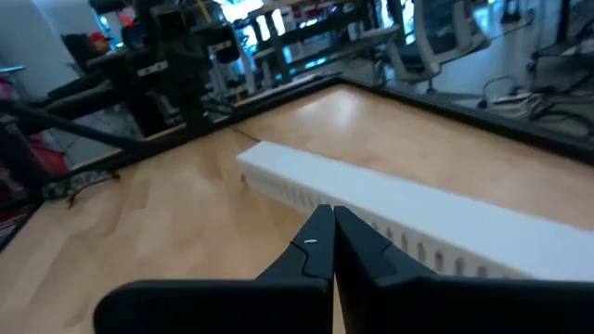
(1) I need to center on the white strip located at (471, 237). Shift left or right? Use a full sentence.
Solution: Aligning the TCP with the white strip located at (471, 237) requires a shift to the right.
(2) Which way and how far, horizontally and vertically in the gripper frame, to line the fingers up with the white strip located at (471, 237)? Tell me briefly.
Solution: Shift 10.2 cm to the right and 5.6 cm down.
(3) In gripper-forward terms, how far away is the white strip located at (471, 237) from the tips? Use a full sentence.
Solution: Measured along the approach axis, the fingertips are short of the white strip located at (471, 237) by 7.3 cm.
